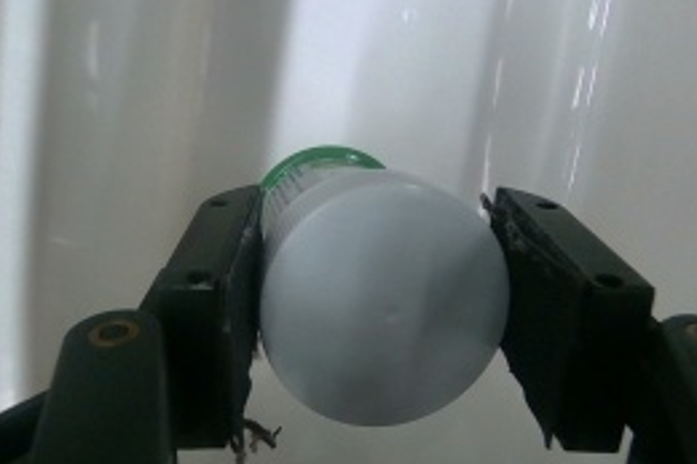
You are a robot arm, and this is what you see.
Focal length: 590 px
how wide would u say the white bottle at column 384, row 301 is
3.8 cm
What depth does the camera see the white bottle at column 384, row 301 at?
8.8 cm
